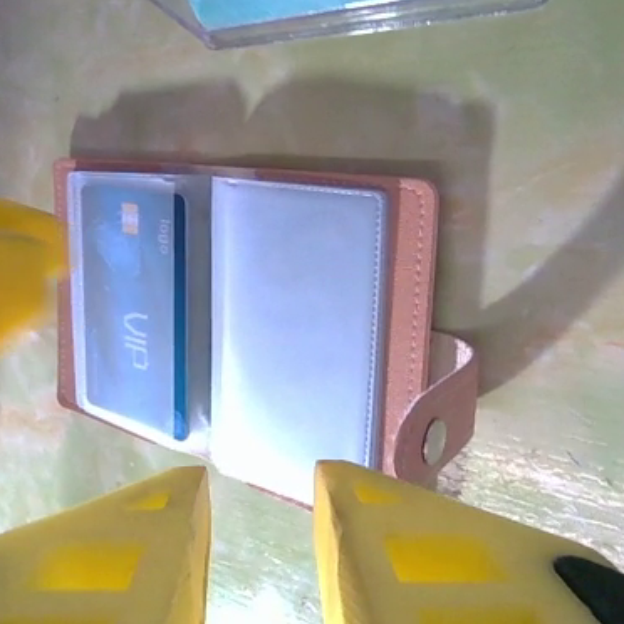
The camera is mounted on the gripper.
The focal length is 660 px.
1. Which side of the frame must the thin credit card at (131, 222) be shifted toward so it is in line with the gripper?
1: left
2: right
2
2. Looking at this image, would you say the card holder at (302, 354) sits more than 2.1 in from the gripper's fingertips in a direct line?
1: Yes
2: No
1
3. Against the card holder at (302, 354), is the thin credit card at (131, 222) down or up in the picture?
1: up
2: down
1
